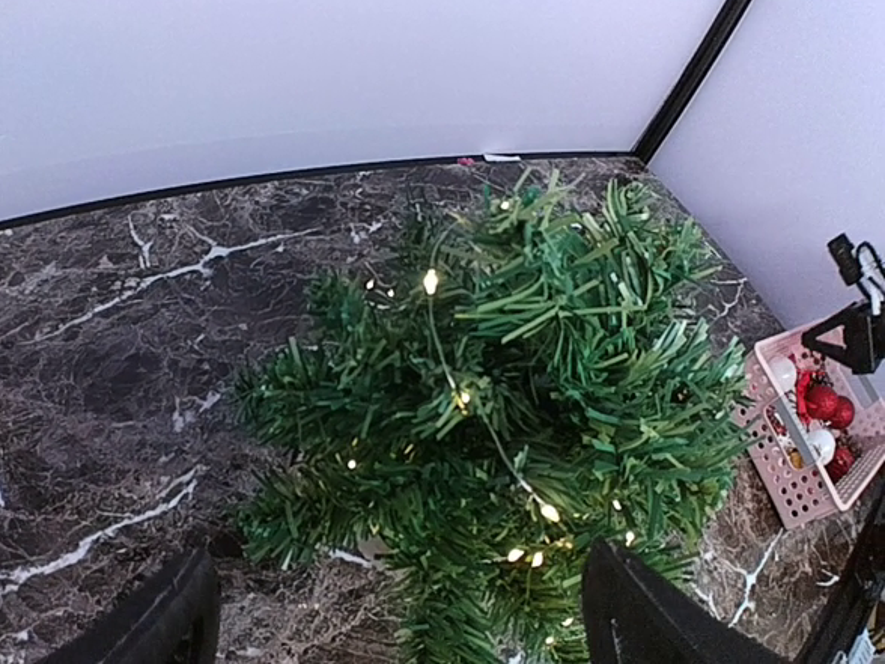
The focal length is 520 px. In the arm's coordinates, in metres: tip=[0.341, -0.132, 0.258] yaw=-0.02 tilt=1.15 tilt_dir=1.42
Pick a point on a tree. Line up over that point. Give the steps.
Tree: pixel (524, 378)
Spot straight below the gripper: (290, 640)
Error right in the picture: about 0.043 m
Error up in the picture: about 0.062 m
Picture right, in the arm's axes = (cos(yaw), sin(yaw)) = (cos(-0.02), sin(-0.02)) = (1.000, -0.020)
Picture up, in the arm's axes = (-sin(yaw), cos(yaw)) = (0.020, 1.000)
Move = error right * picture right + error up * picture up = 0.043 * (1.000, -0.020) + 0.062 * (0.020, 1.000) = (0.044, 0.061) m
New position = tip + move = (0.341, -0.132) + (0.044, 0.061) = (0.385, -0.071) m
Distance to move = sqrt(0.044^2 + 0.061^2) = 0.075 m
Lined up before moving (within 0.02 m)? 0.075 >= 0.02, so no
